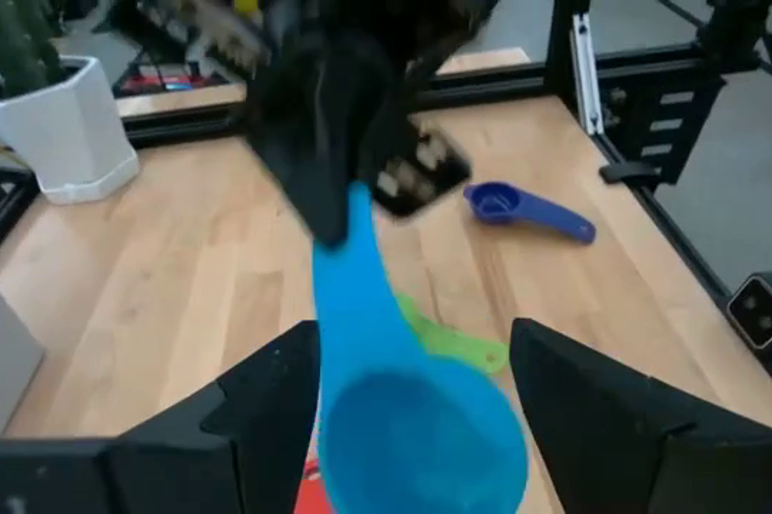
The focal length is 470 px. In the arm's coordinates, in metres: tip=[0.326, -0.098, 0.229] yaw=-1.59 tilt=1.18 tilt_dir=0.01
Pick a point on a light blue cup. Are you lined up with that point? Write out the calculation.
Light blue cup: pixel (413, 427)
Spot straight below the gripper: (421, 457)
Offset right in the image ≈ -0.002 m
Offset up in the image ≈ 0.008 m
Image right, in the arm's axes = (cos(yaw), sin(yaw)) = (cos(-1.59), sin(-1.59)) = (-0.019, -1.000)
Image up, in the arm's axes = (-sin(yaw), cos(yaw)) = (1.000, -0.019)
Move = offset right × image right + offset up × image up = -0.002 × (-0.019, -1.000) + 0.008 × (1.000, -0.019) = (0.008, 0.002) m
Goal = tip + move = (0.326, -0.098) + (0.008, 0.002) = (0.334, -0.096) m
Length of the move = √(0.008² + 0.002²) = 0.008 m
Lined up (within 0.02 m)? 0.008 < 0.02, so yes
